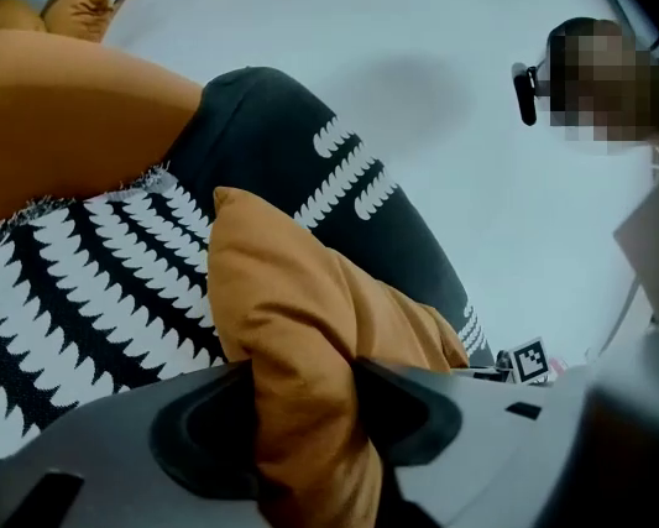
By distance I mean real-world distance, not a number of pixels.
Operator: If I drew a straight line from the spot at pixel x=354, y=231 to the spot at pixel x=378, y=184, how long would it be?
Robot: 104 mm.
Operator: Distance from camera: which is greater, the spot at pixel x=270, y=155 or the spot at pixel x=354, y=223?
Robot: The spot at pixel x=354, y=223.
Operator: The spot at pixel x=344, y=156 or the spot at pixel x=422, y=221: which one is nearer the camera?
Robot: The spot at pixel x=344, y=156.
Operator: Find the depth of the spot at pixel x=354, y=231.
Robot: 354 mm.
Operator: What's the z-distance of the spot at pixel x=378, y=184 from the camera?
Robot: 344 mm.
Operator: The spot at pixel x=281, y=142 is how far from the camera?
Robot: 278 mm.
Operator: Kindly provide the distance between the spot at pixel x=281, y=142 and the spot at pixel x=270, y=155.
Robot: 29 mm.
